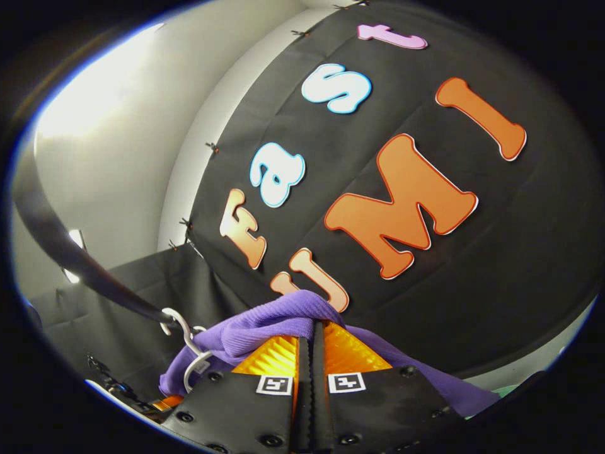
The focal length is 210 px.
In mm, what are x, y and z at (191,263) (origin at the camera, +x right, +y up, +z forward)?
(-647, -240, 1040)

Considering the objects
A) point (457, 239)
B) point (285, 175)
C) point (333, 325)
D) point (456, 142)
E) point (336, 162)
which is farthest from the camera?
point (285, 175)

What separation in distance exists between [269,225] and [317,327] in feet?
2.16

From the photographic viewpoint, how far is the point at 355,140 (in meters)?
0.53

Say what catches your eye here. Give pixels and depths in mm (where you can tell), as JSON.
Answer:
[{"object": "purple garment", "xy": [261, 324], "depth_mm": 129}, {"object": "rail", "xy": [66, 253]}]

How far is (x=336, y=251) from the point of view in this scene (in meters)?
0.62

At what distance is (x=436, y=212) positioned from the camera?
0.45 m

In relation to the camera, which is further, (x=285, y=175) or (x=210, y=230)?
(x=210, y=230)

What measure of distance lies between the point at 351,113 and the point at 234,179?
563 millimetres

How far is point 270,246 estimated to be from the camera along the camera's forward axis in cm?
77.0

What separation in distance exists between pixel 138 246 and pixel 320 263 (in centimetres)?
127.4

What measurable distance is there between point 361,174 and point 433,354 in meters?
0.85

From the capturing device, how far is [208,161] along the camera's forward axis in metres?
0.91

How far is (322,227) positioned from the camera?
0.63m

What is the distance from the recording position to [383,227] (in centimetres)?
53.1

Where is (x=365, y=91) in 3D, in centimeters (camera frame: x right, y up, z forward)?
(18.8, 47.5, 46.6)

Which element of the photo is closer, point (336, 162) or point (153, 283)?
point (336, 162)

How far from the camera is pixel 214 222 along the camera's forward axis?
944mm
